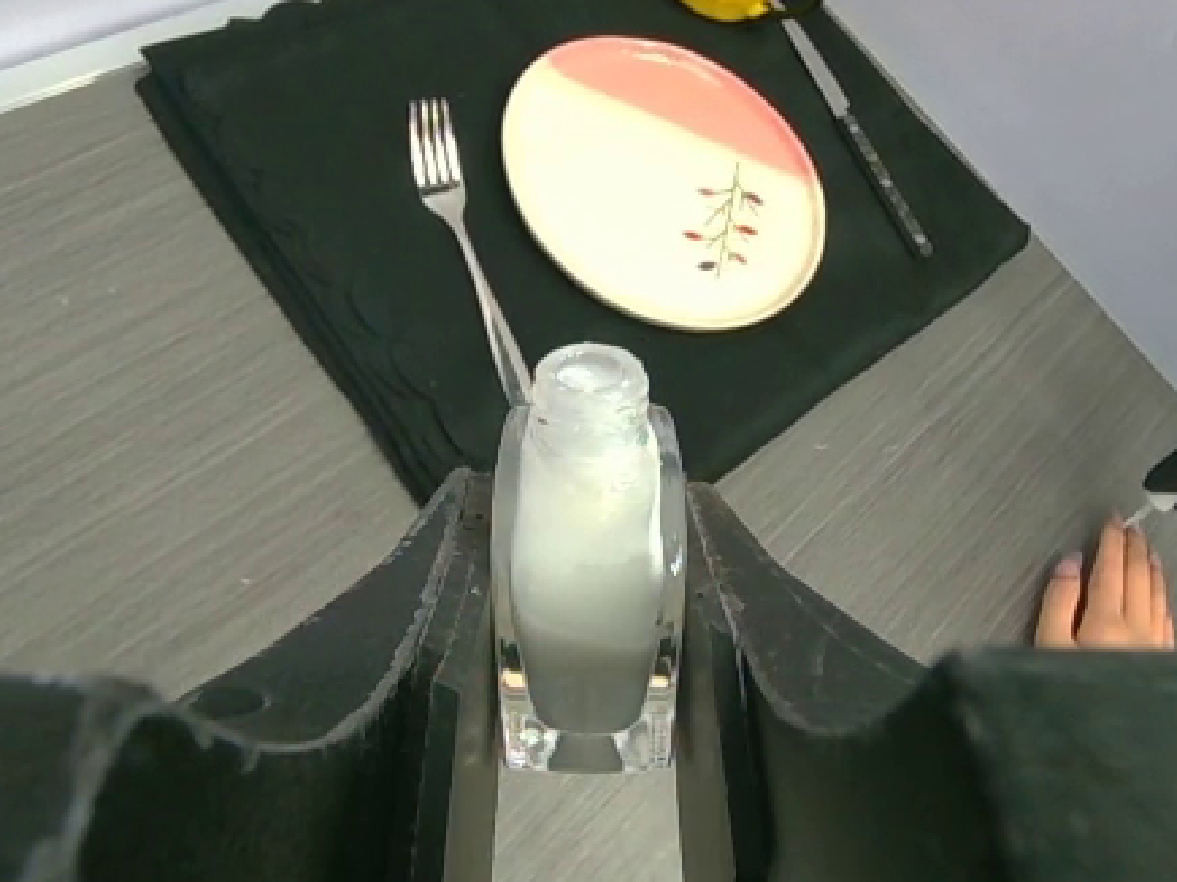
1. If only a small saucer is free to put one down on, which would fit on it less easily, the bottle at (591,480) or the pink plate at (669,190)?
the pink plate
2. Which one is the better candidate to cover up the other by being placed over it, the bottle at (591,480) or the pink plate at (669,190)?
the pink plate
